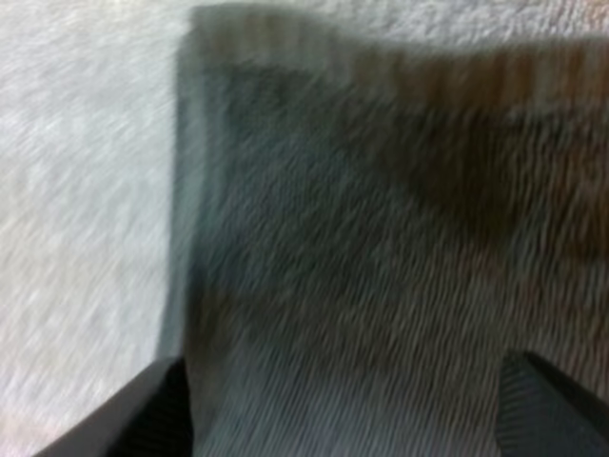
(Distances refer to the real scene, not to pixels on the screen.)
- the point at (520, 306) → the point at (337, 106) length: 7.9 cm
- depth to the point at (518, 224): 16.4 cm
- the point at (397, 124)–the point at (572, 160) distance: 4.9 cm
